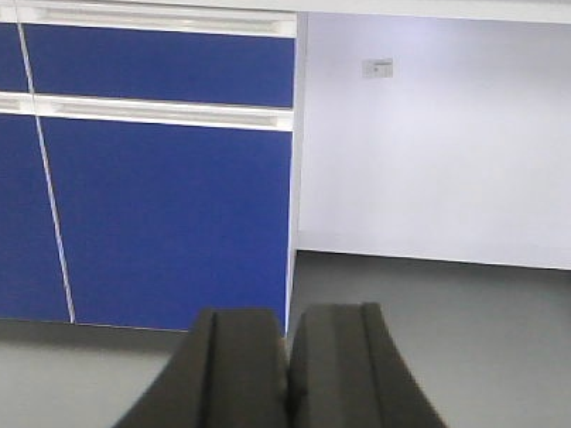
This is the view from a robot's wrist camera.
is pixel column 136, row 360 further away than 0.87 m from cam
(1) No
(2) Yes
2
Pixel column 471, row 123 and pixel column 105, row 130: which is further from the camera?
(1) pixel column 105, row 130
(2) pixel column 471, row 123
2
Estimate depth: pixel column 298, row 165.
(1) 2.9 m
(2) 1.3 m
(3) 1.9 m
2
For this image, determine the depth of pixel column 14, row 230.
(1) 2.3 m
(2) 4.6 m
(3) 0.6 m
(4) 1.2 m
4
